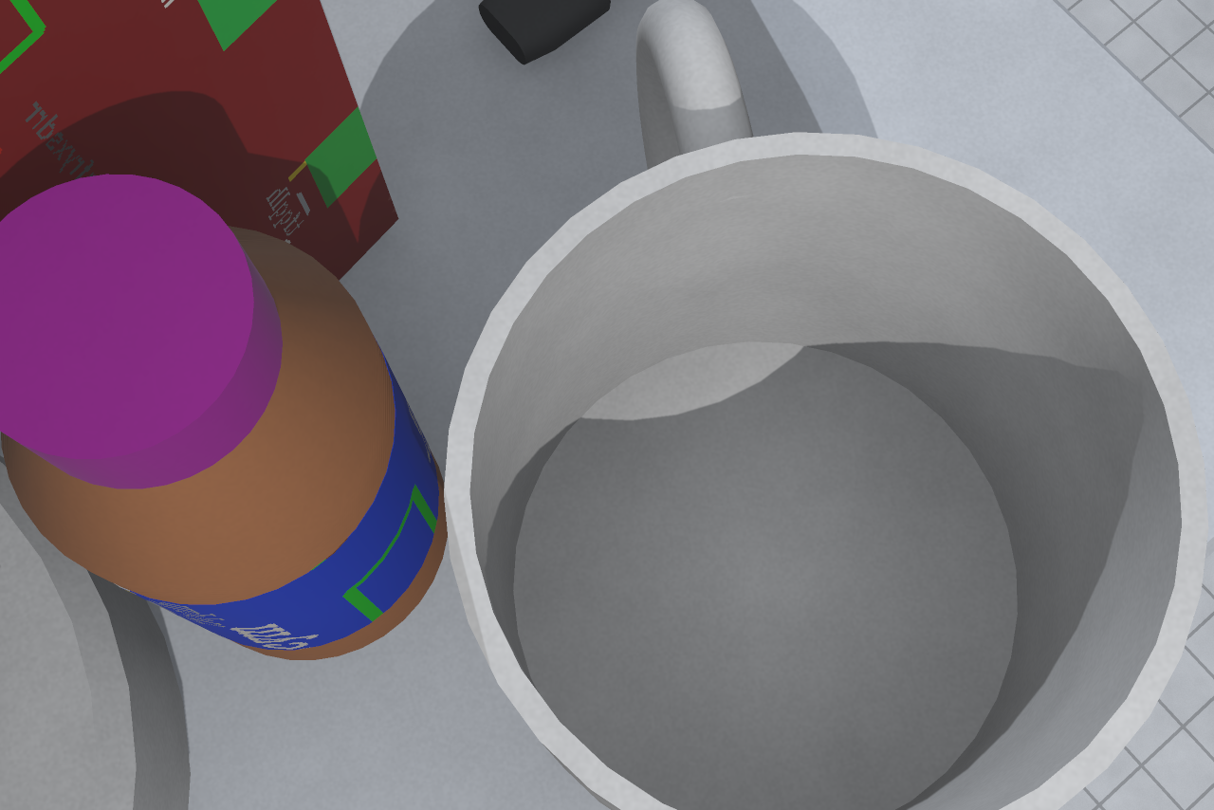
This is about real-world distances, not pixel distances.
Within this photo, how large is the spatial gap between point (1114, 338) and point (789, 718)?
0.086 meters

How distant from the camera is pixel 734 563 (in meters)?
0.239

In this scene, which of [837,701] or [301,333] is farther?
[837,701]

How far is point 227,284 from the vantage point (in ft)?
0.483

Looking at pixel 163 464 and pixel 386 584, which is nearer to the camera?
pixel 163 464

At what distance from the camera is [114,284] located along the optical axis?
0.483 ft

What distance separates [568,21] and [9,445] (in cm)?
13.3

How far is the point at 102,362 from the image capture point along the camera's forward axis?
0.145 m

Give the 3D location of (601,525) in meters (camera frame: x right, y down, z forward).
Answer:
(-0.001, 0.020, 0.241)

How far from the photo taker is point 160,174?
0.187m

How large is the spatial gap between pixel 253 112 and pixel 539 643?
94 mm

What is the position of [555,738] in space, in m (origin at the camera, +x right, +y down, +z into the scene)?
(-0.006, 0.036, 0.161)

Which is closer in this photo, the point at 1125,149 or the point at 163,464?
the point at 163,464

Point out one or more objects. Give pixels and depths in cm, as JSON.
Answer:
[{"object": "mug", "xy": [820, 476], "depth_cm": 24.3}]

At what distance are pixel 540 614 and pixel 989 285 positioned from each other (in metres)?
0.089

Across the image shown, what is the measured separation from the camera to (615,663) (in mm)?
235

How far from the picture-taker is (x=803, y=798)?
229 millimetres

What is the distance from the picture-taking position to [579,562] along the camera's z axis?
0.786 ft
